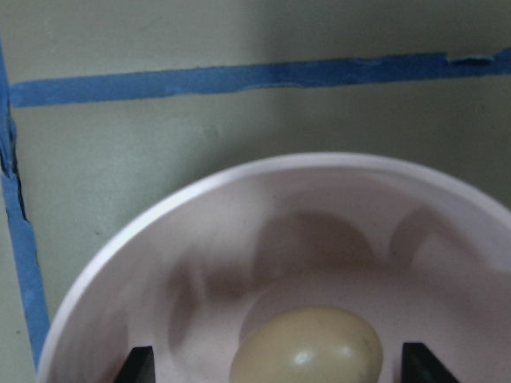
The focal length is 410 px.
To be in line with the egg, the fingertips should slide 11 millimeters to the right.
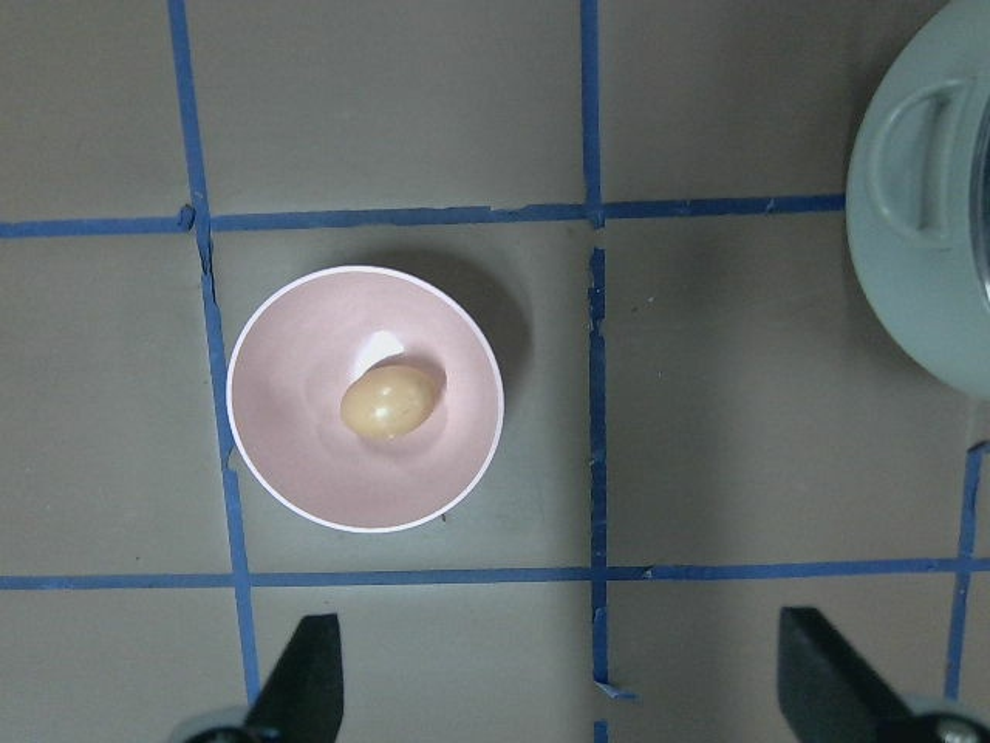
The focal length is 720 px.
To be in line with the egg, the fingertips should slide 76 millimeters to the left.
